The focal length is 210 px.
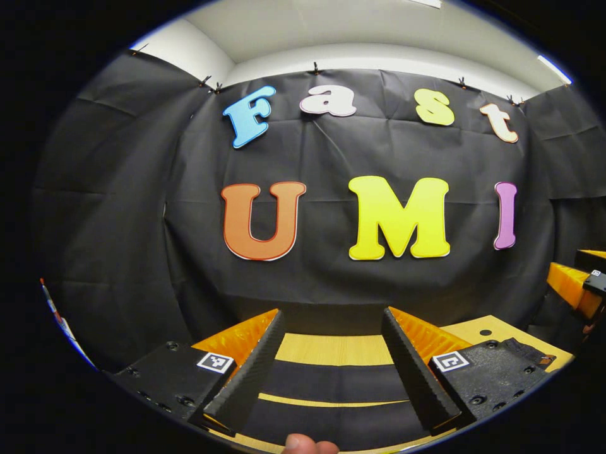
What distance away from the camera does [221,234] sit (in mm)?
625

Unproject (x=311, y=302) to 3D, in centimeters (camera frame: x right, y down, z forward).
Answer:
(1.9, 25.9, 56.8)

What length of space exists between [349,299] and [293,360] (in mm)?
283

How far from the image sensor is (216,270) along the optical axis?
625 millimetres

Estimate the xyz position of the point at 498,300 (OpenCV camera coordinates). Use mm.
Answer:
(720, 322, 442)

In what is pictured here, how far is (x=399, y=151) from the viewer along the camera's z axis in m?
0.538

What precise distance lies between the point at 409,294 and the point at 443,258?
165 mm

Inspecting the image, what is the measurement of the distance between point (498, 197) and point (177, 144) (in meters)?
1.261

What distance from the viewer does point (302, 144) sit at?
601mm

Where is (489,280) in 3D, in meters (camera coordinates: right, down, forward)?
(0.650, 0.221, 0.464)

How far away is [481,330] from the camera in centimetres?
44.0

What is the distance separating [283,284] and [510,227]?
0.828 m

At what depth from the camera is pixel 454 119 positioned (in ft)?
1.659

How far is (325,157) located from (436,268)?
51.6 cm

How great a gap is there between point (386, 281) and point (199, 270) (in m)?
0.622

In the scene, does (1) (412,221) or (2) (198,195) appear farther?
(2) (198,195)

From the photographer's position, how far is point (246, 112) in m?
0.644

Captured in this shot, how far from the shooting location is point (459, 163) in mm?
496

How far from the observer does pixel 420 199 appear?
516 millimetres

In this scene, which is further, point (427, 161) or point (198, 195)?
point (198, 195)
